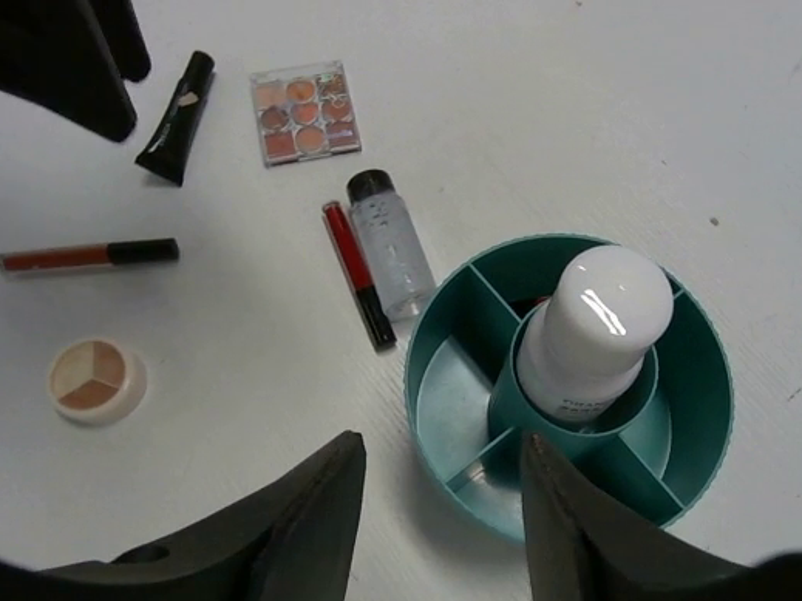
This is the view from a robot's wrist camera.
The pinkish palette sits 41 centimetres from the camera.
To grasp the pinkish palette, the gripper must open about 7 centimetres.
The white bottle at pixel (587,339) lies at a distance from the black tube at pixel (166,153) of about 33 centimetres.
